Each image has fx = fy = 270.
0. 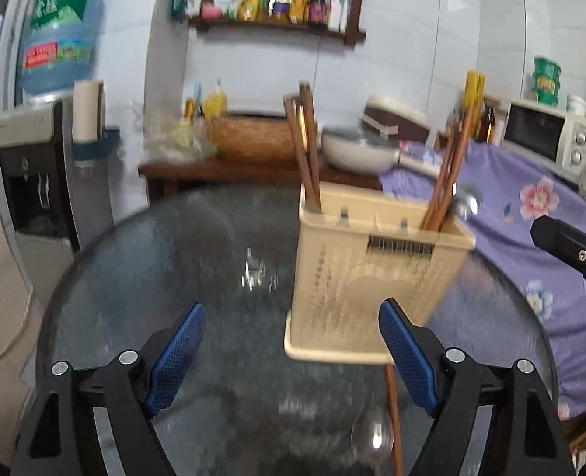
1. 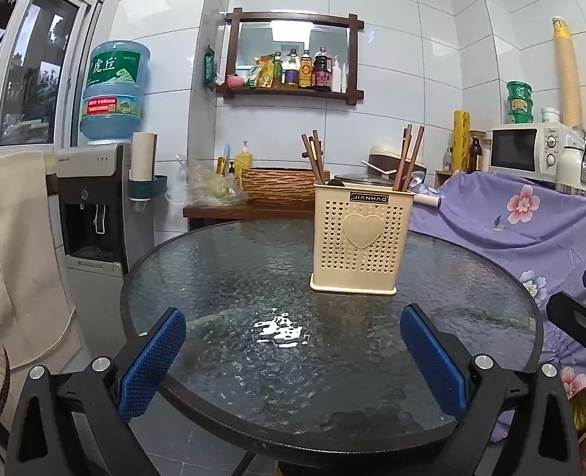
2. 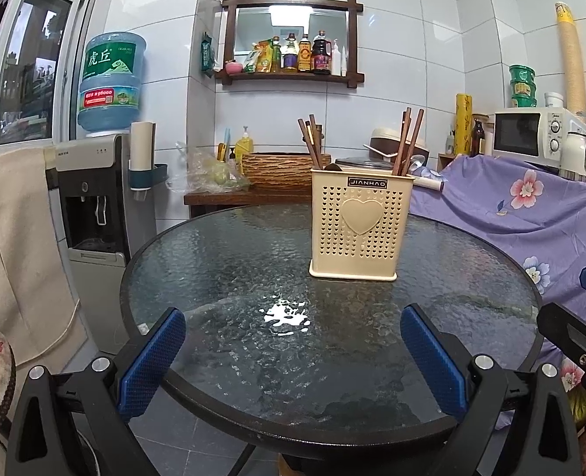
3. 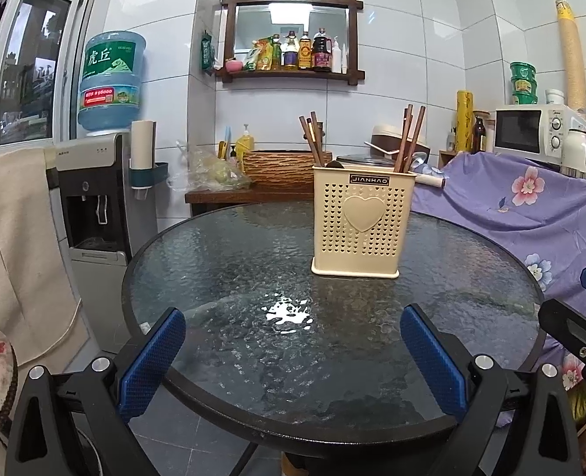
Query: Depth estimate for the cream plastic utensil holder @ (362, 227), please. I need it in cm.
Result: Approximately 35.9 centimetres.
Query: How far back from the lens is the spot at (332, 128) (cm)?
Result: That's 132.9 centimetres.
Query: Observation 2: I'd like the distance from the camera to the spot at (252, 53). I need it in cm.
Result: I'd say 112.0 centimetres.
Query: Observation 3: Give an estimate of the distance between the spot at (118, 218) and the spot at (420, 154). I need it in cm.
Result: Estimated: 130.6 centimetres.
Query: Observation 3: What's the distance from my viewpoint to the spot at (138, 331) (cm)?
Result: Close to 25.0 centimetres.
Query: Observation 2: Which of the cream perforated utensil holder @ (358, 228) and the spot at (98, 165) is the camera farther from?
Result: The spot at (98, 165) is more distant.
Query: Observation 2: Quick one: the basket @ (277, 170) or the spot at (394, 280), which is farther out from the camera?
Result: The basket @ (277, 170), by depth.
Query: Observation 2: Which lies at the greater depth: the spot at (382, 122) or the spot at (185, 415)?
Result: The spot at (382, 122) is further away.
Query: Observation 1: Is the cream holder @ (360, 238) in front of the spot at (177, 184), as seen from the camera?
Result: Yes
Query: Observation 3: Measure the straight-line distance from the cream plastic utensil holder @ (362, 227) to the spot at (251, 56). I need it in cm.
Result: About 121.2 centimetres apart.
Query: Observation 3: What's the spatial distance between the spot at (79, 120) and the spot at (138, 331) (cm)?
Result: Looks like 93.9 centimetres.
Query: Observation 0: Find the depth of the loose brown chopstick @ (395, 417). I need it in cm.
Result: Estimated at 19.3 centimetres.
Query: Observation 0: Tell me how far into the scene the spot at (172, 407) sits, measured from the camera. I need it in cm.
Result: Maybe 18.4 centimetres.
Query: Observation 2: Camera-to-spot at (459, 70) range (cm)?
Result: 118.0 centimetres or so.
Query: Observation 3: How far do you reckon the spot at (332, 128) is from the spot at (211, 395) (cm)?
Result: About 137.3 centimetres.
